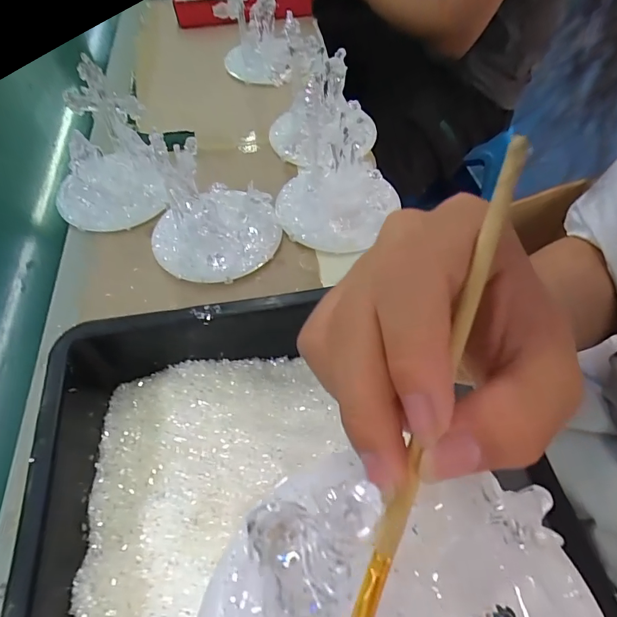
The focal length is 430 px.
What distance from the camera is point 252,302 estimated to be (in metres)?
0.292

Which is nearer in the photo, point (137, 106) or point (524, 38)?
point (137, 106)

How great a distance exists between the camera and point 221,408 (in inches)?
11.84

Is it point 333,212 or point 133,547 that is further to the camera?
point 333,212

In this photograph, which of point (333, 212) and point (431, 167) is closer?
point (333, 212)

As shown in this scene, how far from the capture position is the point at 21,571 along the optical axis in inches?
8.12

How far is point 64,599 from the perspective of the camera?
0.223m

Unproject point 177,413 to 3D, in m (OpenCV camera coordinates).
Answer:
(-0.088, 0.071, 0.293)

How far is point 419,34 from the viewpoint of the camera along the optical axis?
723mm

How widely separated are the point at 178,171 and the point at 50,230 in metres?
0.174

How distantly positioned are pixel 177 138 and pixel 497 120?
671 mm

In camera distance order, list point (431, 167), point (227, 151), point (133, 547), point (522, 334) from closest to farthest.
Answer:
point (522, 334) → point (133, 547) → point (227, 151) → point (431, 167)

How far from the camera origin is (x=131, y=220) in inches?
18.35

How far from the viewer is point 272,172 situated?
53.5cm

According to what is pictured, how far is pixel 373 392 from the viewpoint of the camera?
0.121 metres

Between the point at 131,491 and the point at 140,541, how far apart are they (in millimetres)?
30

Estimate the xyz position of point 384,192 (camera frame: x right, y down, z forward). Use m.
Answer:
(0.078, -0.120, 0.449)

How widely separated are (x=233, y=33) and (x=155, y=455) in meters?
0.647

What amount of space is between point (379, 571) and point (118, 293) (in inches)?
14.52

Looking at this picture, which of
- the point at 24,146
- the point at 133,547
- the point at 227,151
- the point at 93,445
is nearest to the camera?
the point at 133,547

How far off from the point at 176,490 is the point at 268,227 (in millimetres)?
270

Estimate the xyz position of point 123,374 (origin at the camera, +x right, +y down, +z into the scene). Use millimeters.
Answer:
(-135, 48, 317)

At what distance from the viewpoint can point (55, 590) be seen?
0.220 m
